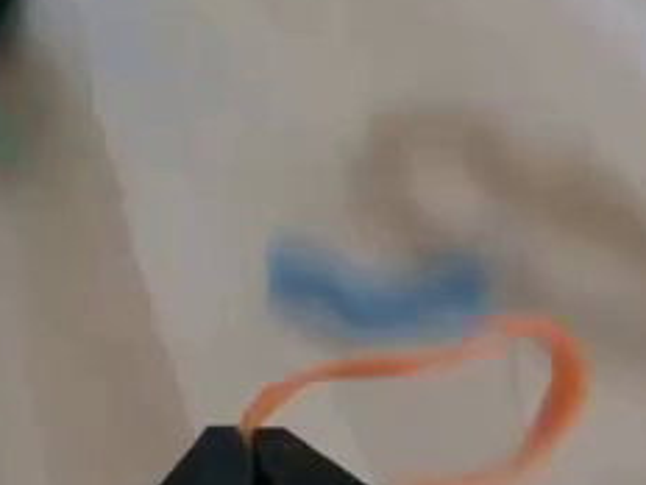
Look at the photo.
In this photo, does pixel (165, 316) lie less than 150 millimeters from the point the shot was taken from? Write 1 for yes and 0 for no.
0

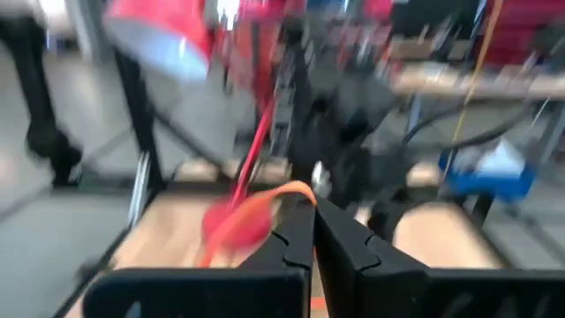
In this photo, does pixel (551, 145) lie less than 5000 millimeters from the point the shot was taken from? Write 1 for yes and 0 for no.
1

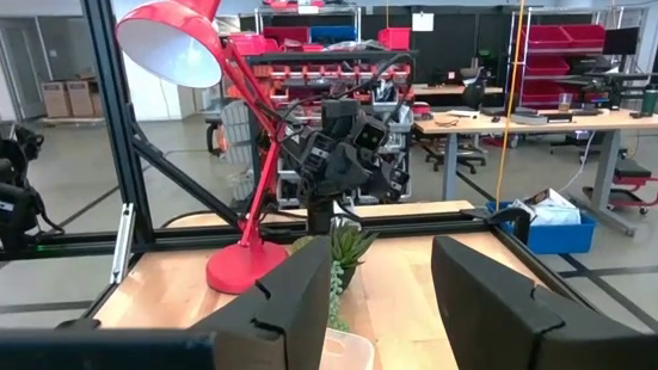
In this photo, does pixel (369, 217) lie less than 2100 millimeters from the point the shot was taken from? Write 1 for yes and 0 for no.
1

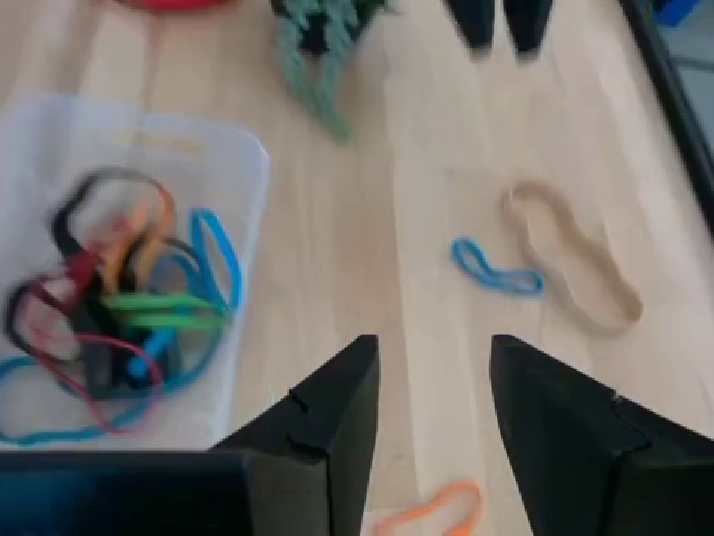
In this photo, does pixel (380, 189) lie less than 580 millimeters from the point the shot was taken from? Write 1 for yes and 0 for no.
1

